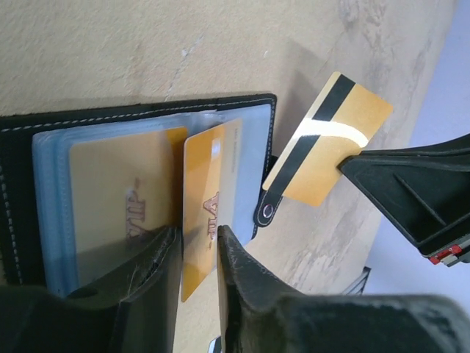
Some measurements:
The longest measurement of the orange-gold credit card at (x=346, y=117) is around 8.4 centimeters.
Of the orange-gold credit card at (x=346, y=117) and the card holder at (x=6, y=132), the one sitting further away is the orange-gold credit card.
